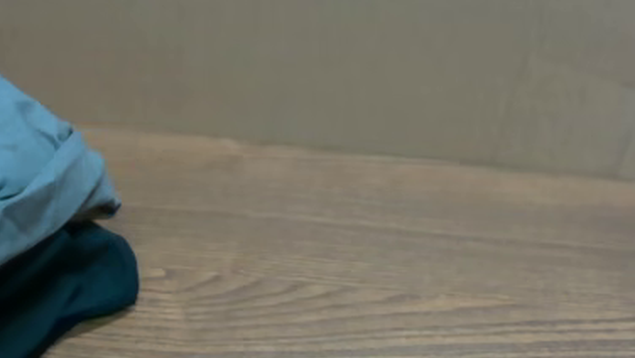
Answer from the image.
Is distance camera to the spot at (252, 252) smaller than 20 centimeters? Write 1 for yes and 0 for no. 0
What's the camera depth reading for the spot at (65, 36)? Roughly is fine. 57 centimeters
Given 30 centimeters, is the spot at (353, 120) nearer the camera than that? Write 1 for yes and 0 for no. 0
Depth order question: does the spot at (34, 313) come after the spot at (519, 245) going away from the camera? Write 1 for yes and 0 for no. 0
